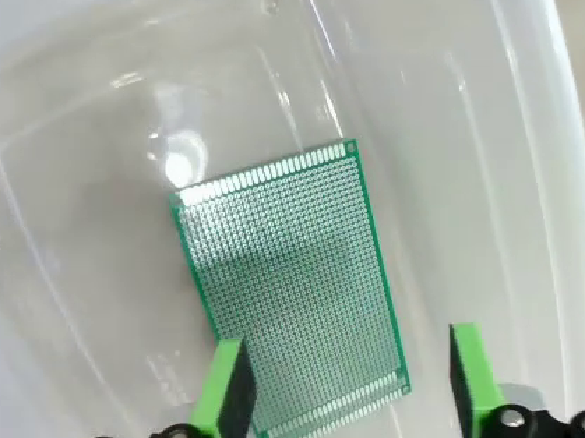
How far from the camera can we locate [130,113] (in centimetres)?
18.4

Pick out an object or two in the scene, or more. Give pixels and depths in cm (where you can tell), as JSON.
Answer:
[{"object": "clear tub", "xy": [545, 108]}, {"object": "pale green PCB", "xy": [296, 290], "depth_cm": 21.9}]

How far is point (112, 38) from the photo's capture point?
17.5cm

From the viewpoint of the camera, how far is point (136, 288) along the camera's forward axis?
0.198 metres

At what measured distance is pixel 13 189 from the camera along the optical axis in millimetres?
175

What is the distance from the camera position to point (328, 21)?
0.200m

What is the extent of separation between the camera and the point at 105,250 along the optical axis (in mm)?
191

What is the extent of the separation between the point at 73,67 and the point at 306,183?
105mm

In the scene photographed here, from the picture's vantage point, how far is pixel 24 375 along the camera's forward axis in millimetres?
189

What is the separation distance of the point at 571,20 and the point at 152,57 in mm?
227

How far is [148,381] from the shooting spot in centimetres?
20.7

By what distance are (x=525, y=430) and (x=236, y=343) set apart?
0.274 feet

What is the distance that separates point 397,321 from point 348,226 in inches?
2.20

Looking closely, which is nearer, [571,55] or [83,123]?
[83,123]

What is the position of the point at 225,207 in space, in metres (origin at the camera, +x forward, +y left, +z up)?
(0.202, 0.027, 0.005)

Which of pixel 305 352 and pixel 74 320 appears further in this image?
pixel 305 352

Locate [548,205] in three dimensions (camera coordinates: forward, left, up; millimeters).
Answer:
(143, -79, 4)

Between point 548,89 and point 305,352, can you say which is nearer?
point 548,89
